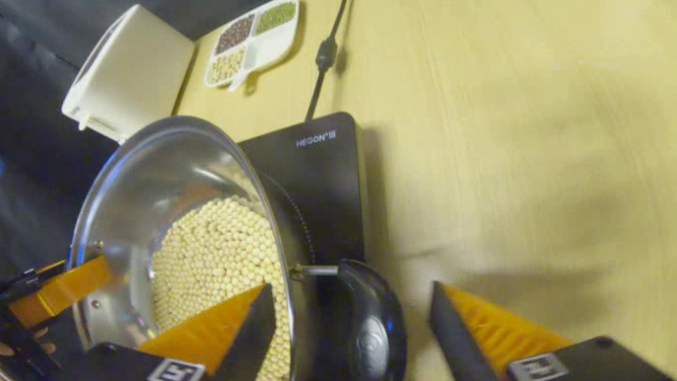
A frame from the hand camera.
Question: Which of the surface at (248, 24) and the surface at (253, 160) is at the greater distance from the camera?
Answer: The surface at (248, 24)

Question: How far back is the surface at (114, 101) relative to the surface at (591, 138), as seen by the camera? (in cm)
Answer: 17 cm

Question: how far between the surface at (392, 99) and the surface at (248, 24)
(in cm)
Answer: 30 cm

